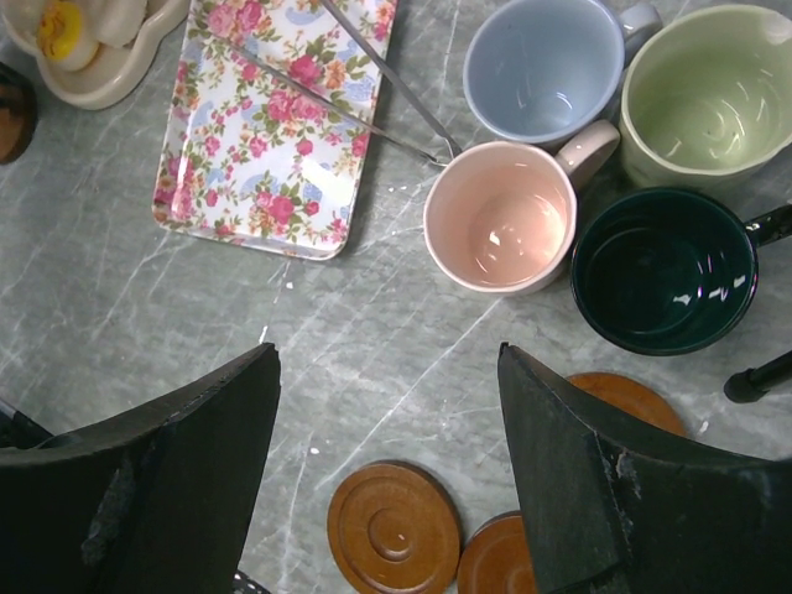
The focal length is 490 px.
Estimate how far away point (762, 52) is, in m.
0.247
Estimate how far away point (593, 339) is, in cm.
34.0
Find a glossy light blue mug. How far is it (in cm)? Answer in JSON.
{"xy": [546, 58], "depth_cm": 30.1}
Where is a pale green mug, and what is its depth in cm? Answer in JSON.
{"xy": [708, 86], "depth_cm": 29.9}
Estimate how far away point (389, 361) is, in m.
0.391
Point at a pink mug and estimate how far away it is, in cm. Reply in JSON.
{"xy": [501, 204], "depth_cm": 35.6}
